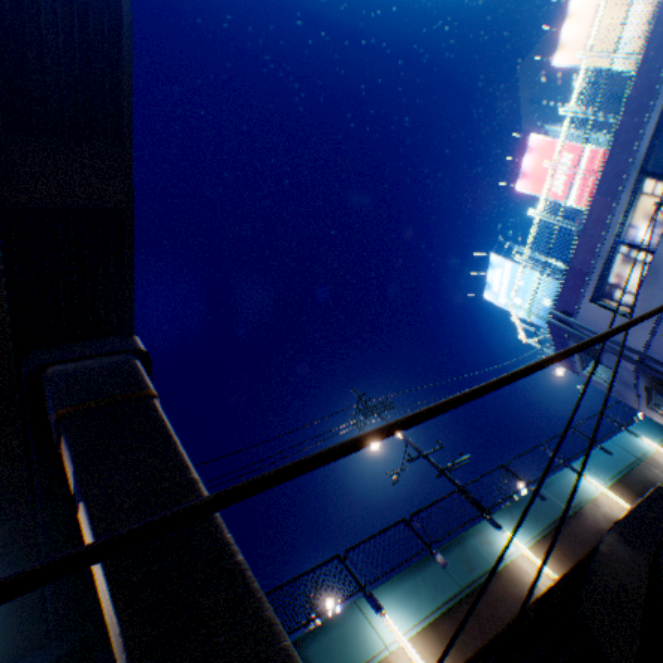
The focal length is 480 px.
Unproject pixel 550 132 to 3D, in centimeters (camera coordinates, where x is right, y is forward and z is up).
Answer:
(1078, 2193, 983)

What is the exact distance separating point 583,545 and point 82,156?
2121cm

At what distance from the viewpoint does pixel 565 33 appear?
19.6 meters

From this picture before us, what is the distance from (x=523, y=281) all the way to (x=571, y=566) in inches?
472

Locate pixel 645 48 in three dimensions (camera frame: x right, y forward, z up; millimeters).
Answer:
(11450, 15752, 10313)

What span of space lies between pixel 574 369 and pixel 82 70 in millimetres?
23701

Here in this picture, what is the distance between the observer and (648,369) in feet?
57.3

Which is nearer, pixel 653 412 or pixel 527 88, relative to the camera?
pixel 653 412

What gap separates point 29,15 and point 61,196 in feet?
18.2

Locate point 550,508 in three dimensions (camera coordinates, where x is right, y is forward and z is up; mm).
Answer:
(7617, 16582, -6002)

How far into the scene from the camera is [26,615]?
23178mm

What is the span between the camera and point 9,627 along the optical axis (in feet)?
75.5

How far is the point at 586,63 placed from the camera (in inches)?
694

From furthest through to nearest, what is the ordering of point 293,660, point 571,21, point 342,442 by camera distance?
point 571,21
point 293,660
point 342,442

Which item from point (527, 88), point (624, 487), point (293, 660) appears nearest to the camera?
point (293, 660)

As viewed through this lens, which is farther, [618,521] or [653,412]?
[653,412]

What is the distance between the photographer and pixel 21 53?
585 inches

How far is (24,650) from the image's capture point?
78.9ft

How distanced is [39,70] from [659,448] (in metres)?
27.7

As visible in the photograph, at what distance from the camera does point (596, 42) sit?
18611 mm

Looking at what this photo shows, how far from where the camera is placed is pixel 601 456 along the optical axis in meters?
19.5

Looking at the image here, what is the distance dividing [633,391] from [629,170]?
9.20 meters
